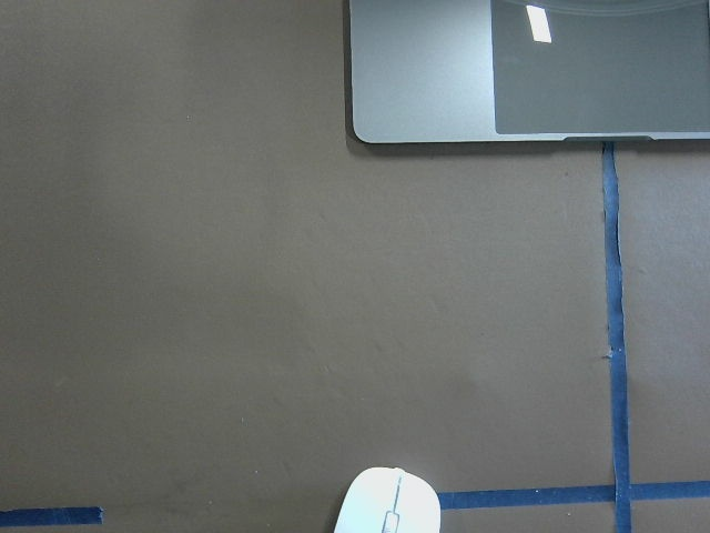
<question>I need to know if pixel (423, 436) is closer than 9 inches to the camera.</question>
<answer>nope</answer>
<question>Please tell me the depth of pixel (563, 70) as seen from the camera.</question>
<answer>12.4 inches</answer>
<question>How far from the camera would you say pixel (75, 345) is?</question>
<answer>11.8 inches</answer>
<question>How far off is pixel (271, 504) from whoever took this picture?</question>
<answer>11.8 inches</answer>
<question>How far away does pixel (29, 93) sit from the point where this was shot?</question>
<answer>12.0 inches</answer>
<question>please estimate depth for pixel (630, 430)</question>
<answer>12.2 inches</answer>
